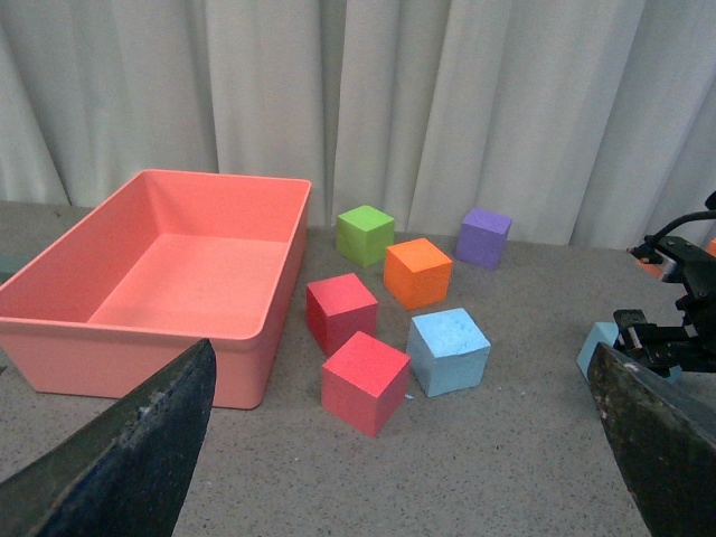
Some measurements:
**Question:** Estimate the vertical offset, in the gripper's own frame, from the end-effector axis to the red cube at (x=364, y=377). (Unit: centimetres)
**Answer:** 20.3 cm down.

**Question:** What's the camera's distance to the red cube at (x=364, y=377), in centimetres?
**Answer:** ~38.9 cm.

